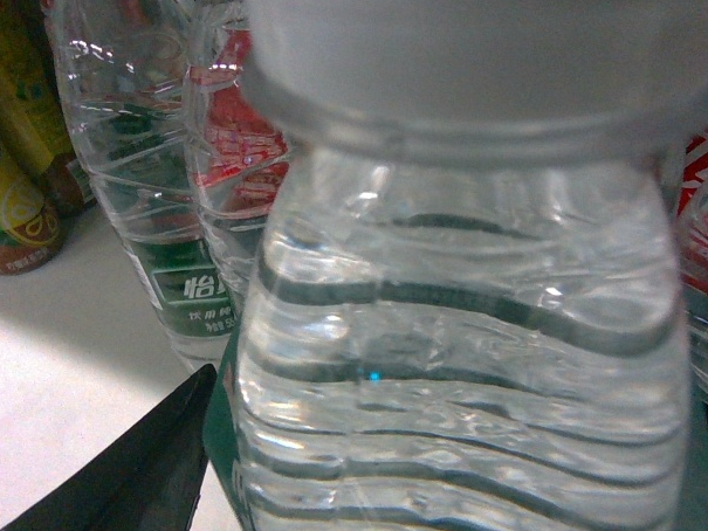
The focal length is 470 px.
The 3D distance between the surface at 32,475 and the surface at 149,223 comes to 160 mm.
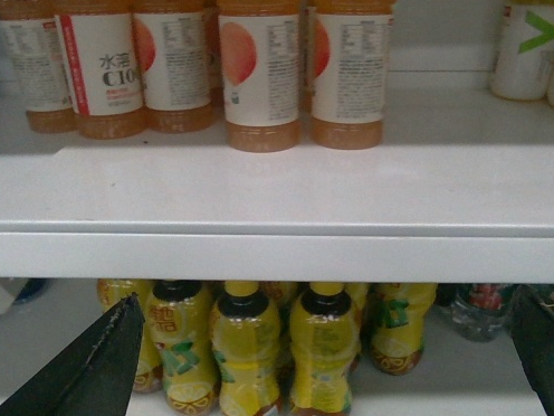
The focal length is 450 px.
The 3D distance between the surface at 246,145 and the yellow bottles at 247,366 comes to 202 mm.
